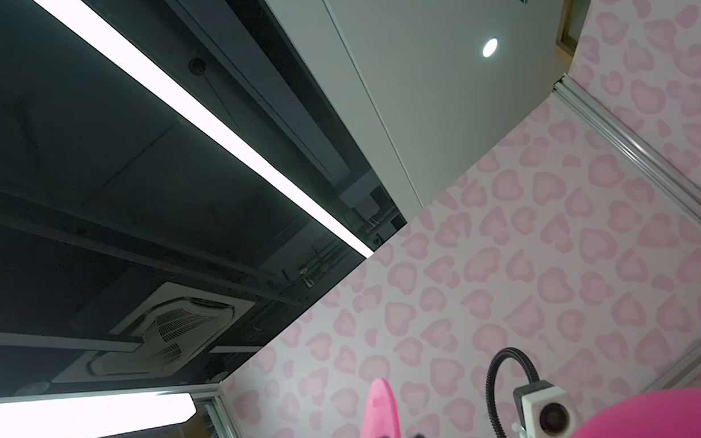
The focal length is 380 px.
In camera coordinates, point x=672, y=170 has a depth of 0.7 metres.
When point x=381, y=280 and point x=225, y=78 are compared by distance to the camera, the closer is point x=381, y=280.
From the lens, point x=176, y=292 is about 2.6 metres away.
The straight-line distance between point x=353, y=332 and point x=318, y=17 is 1.4 metres.
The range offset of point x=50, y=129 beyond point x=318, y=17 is 0.6 metres.
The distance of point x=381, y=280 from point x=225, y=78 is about 2.1 metres.
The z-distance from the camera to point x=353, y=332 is 0.8 metres.
